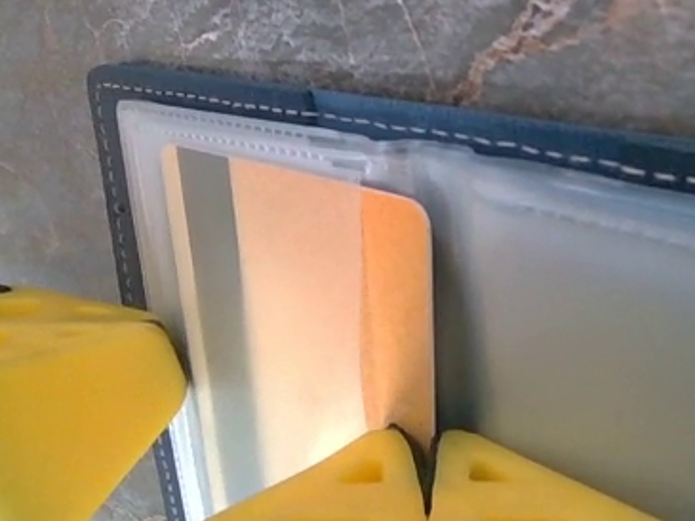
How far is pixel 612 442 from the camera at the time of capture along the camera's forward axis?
0.076 metres

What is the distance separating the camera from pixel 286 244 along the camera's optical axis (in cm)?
10.3

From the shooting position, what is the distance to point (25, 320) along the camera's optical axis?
13.0cm

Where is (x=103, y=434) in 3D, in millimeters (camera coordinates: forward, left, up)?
(122, 37, -27)

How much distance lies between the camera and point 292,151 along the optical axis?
0.097 metres

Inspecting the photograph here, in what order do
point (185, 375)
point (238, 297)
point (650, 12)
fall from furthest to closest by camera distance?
1. point (185, 375)
2. point (238, 297)
3. point (650, 12)

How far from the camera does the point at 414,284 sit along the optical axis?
84mm

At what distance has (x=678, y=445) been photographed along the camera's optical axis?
0.070 meters

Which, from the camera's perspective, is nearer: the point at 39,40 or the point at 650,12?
the point at 650,12

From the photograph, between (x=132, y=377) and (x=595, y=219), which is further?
(x=132, y=377)

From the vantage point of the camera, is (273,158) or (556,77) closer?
(556,77)

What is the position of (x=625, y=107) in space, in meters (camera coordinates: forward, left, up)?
(0.068, -0.027, 0.015)

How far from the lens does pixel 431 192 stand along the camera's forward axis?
0.082 meters

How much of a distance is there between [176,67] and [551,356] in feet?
0.250

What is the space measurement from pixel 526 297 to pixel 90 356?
7.3 cm

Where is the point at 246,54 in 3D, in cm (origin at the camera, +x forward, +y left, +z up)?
(10.6, 1.4, 3.0)

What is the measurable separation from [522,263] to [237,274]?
52mm

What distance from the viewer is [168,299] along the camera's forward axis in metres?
0.134

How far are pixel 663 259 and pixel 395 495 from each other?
0.114ft

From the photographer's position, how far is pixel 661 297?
66 millimetres

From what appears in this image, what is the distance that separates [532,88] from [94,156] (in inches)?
4.03

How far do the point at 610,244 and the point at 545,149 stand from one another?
0.038ft

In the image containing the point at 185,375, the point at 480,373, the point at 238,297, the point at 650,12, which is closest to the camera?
the point at 650,12
